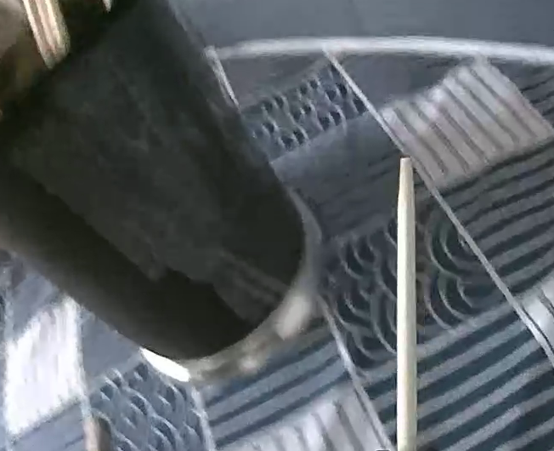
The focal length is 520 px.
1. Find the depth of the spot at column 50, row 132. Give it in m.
The depth is 0.139 meters.
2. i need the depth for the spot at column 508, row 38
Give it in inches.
Its depth is about 11.1 inches.
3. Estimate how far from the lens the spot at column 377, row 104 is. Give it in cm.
Roughly 30.7 centimeters.
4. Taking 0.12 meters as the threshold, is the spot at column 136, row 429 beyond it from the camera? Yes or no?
Yes.
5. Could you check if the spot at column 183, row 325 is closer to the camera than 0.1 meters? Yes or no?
No.
